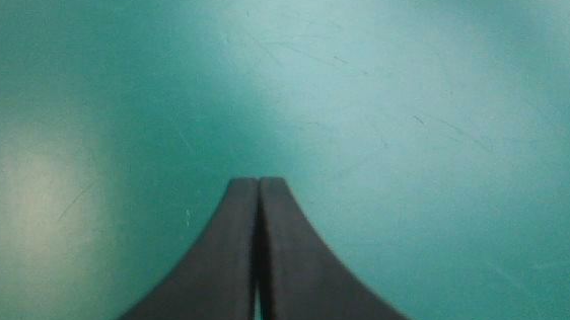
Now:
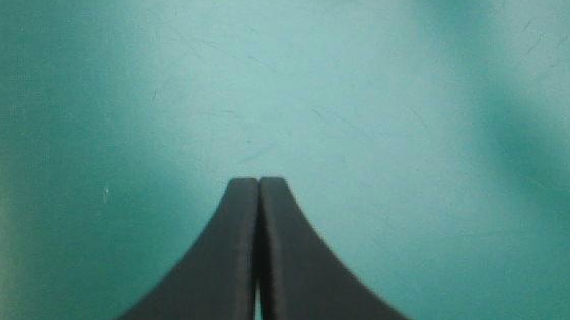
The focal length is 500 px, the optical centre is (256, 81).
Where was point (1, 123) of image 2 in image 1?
[77, 147]
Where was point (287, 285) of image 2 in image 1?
on the gripper
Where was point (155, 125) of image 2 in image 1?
[234, 141]
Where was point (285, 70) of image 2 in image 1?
[378, 70]
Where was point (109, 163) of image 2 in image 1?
[189, 185]
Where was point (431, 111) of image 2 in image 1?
[560, 110]
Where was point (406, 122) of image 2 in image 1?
[527, 124]
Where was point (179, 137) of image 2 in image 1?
[260, 154]
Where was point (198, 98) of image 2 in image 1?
[279, 109]
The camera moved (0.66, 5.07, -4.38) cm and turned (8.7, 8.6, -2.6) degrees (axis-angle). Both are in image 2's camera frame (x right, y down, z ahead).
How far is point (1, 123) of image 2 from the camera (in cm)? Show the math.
Match in image 1: (77, 147)
Lens distortion: small
Corrected for the turn = (77, 147) rotated by (-8.7, -8.6, 2.6) degrees = (-26, 223)
Parallax in y = 223 - 123 = 100 px
Pixels from centre = 223 - 81 = 142 px
Depth = (focal length · move down - pixels from centre · move ahead) / parallax = (500 · 5.07 - 142 · (-4.38)) / 100 = (2535 - (-621.96)) / 100 = 3156.96 / 100 = 31.6 cm
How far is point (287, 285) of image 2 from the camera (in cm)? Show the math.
Match in image 1: it moves with the camera, so can't triangulate
Estimated depth ≈ 7.4 cm
